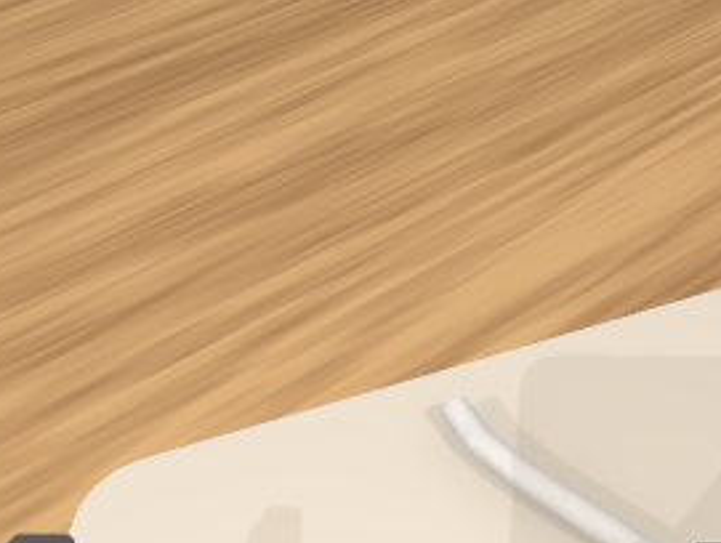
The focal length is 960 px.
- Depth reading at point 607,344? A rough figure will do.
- 23 cm
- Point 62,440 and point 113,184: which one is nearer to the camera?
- point 62,440
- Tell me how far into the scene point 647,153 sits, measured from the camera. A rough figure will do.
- 28 cm
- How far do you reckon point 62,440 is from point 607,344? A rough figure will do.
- 13 cm
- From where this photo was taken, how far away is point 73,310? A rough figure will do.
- 25 cm
